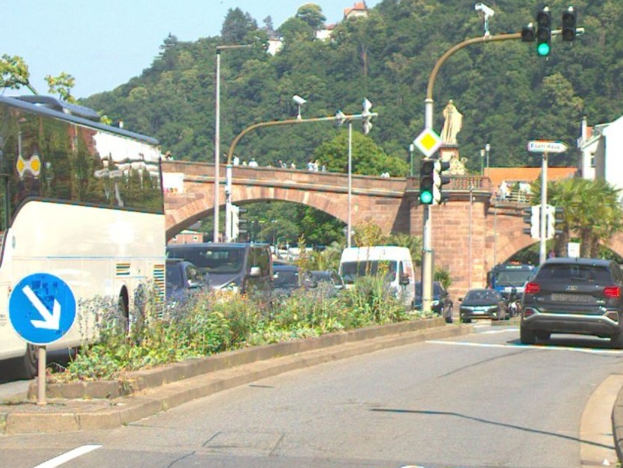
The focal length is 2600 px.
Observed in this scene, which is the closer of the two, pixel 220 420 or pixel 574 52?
pixel 220 420

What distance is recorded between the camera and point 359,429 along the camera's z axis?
70.6 feet

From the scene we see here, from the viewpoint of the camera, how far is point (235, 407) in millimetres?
23628

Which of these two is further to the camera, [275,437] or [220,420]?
[220,420]

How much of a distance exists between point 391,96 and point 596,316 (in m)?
27.1

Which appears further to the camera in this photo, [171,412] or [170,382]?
[170,382]

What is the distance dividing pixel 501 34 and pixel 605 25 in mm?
1949

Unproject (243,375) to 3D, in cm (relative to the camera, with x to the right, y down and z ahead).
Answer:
(-71, 146, 2704)

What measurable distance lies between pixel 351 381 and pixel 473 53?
2070 cm

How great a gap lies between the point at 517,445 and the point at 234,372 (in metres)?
7.43

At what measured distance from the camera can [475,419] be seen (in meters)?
23.5

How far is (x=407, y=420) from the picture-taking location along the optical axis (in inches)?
896

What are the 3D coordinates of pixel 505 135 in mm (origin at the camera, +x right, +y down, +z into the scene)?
(3615, -1817, 48644)

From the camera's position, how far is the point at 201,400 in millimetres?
24249

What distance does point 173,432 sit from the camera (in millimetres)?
20498

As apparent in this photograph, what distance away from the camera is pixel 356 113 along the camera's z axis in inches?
2745

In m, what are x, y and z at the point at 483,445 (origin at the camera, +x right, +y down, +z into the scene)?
(1.35, 1.65, 20.39)

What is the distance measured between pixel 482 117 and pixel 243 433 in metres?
28.7

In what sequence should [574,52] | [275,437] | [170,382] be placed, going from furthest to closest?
[574,52] > [170,382] > [275,437]

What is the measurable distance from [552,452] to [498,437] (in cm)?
163

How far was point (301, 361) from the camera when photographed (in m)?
31.0

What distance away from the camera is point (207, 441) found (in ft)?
66.1

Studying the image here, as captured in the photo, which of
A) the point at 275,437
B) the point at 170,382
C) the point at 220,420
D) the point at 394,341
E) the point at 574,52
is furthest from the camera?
the point at 574,52
